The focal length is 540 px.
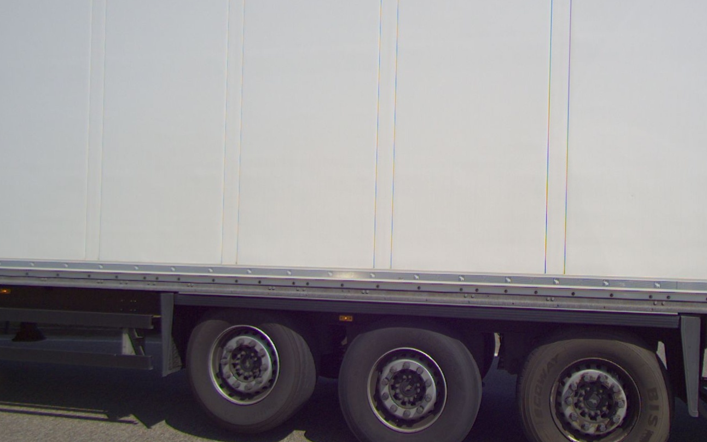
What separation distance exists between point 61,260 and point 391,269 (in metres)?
2.84

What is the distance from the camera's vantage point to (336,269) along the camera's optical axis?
3949 millimetres

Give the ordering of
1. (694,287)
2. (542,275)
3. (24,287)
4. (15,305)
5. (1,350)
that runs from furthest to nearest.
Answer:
1. (1,350)
2. (15,305)
3. (24,287)
4. (542,275)
5. (694,287)

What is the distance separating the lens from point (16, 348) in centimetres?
823

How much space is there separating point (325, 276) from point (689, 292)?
2.64 meters

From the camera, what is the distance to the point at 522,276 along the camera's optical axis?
3520 mm

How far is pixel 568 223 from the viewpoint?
12.4 feet

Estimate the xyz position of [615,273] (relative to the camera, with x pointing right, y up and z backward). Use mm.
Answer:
(1886, -361, -3673)

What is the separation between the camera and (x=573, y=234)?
3788 millimetres

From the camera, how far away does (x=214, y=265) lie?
4302mm

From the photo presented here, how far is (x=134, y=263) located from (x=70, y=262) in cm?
61

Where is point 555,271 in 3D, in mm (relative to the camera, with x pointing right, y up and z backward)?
(1501, -358, -3840)

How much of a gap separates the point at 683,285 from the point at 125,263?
4.14 meters

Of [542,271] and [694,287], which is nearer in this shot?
[694,287]

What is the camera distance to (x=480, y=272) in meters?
3.62

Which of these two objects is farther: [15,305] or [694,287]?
[15,305]

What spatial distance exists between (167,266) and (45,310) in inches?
96.4

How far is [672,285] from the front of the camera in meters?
3.21

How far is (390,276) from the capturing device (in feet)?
12.7

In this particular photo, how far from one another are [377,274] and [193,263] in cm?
148

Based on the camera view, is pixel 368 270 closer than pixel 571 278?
No

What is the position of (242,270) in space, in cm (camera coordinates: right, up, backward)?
(-83, -36, -419)

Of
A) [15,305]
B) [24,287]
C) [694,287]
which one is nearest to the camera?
[694,287]
